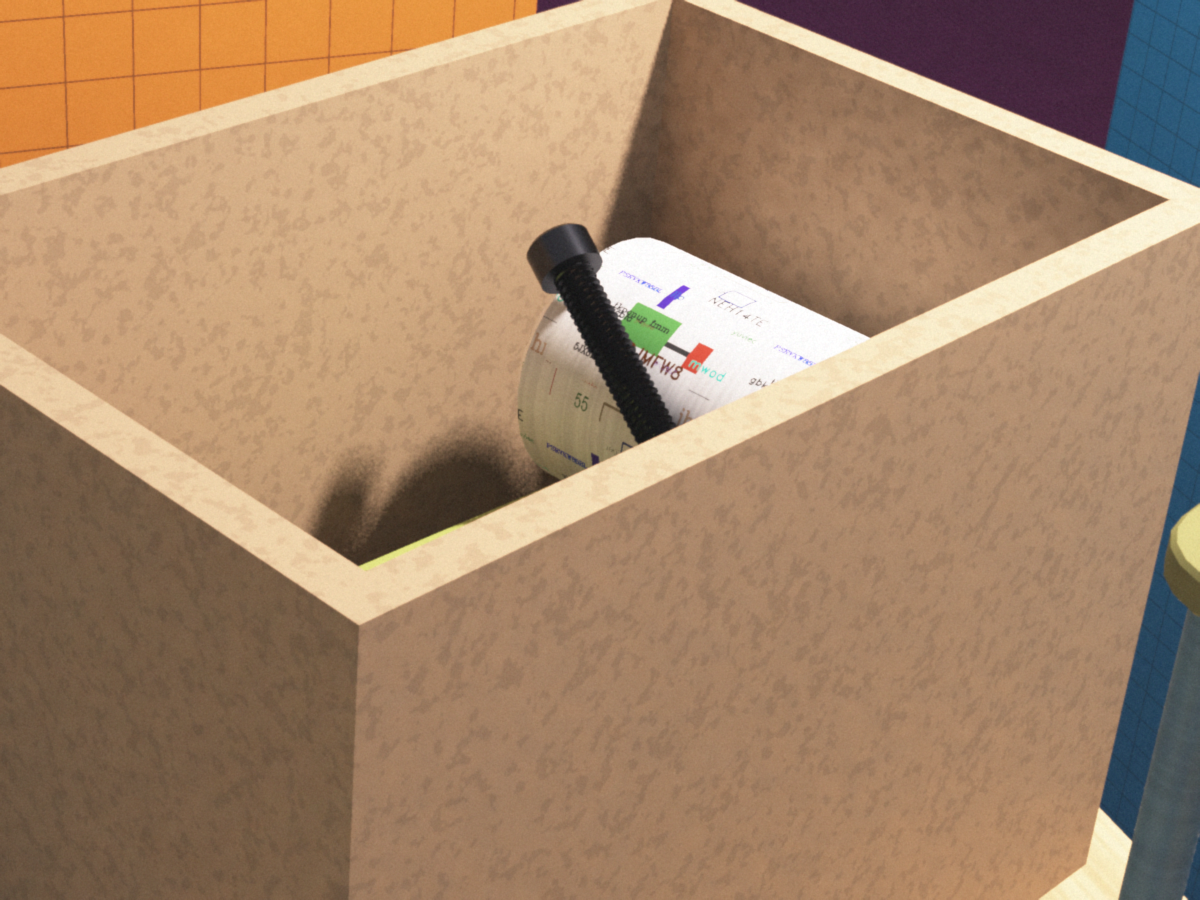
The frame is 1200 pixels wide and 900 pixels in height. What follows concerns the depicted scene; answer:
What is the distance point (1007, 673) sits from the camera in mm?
663

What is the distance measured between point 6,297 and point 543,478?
0.23 meters

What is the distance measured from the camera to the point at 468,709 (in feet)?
1.61

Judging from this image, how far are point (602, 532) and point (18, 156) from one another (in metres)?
0.61

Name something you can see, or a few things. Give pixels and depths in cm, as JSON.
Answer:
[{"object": "bolt", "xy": [599, 325], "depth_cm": 67.5}]

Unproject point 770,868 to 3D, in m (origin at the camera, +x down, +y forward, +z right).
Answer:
(0.102, 0.610, 0.041)

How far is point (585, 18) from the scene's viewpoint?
72.5 centimetres

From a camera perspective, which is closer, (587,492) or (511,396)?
(587,492)

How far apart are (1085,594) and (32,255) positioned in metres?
0.29

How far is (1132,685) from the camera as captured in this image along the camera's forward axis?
123.2cm

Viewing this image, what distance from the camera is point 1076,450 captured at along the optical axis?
0.64 m

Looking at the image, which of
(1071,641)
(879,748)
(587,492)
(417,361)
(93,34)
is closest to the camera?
(587,492)

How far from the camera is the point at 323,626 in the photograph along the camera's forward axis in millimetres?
462

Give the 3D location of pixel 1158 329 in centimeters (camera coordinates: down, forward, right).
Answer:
(-3.1, 64.4, 14.3)

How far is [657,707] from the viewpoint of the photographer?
54.1 centimetres

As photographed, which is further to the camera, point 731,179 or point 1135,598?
point 731,179

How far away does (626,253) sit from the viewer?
709mm

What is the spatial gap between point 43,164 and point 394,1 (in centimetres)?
48.6
